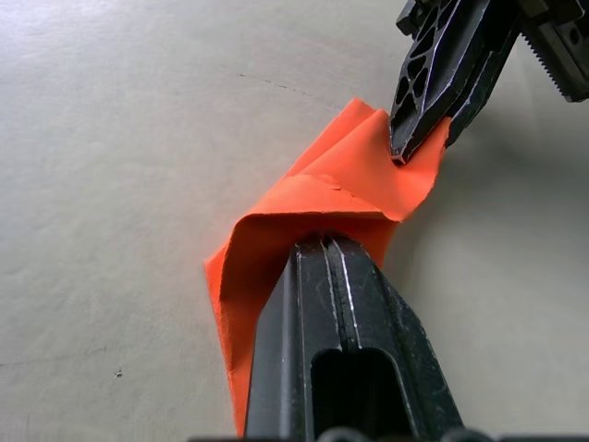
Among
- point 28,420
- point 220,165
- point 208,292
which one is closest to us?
point 28,420

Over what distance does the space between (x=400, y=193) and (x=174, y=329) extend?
3.22 inches

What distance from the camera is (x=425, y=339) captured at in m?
0.06

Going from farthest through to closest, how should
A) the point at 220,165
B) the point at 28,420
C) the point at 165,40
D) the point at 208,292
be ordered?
1. the point at 165,40
2. the point at 220,165
3. the point at 208,292
4. the point at 28,420

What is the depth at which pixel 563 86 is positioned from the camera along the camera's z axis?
0.14 meters

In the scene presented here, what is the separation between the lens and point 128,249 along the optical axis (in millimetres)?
96

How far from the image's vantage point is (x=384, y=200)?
0.389ft

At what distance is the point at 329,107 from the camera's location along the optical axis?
0.15 meters

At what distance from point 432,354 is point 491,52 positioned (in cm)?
11.4

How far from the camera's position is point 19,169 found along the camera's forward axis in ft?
0.34

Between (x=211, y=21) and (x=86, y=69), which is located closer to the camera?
(x=86, y=69)

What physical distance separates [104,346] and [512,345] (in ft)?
0.36

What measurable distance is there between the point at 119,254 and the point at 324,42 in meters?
0.15

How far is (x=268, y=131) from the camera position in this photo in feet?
0.45

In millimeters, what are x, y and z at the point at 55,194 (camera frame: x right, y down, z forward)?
(-66, -7, 100)

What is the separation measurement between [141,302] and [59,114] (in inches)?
2.90

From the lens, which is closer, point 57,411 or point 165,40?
point 57,411

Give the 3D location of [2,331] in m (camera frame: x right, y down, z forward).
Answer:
(-0.064, 0.024, 0.079)

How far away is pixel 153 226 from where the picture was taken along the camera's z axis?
101 millimetres

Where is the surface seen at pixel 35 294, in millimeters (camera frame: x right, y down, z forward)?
(-61, 17, 85)

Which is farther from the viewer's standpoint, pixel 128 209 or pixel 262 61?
pixel 262 61

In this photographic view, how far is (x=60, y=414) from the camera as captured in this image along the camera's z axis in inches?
2.85

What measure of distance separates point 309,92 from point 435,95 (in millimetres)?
55
